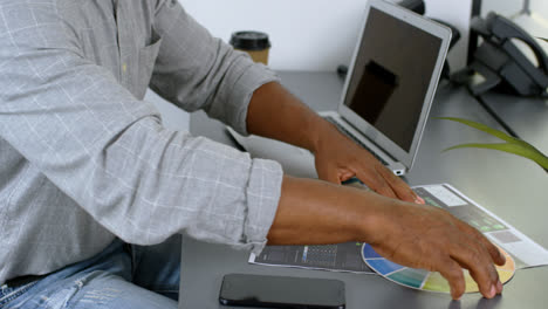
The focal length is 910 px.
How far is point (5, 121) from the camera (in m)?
1.274
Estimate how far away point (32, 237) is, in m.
1.452
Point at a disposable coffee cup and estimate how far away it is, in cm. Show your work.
Pixel: (252, 45)
Edges: (232, 34), (267, 53)
Apparent span = sqrt((267 - 232)**2 + (53 - 34)**2) = 40 px
Physical span ~ 9.0 cm
Distance from the camera = focal length * physical span / apparent span = 910 * 9.0 / 40 = 204.8 cm
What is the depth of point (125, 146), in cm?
125.0
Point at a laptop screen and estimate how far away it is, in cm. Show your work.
Pixel: (392, 76)
Edges: (389, 137), (396, 18)
Apparent span = sqrt((396 - 389)**2 + (137 - 18)**2) = 119 px
Physical span ~ 23.0 cm
Distance from the camera = focal length * physical span / apparent span = 910 * 23.0 / 119 = 175.9 cm
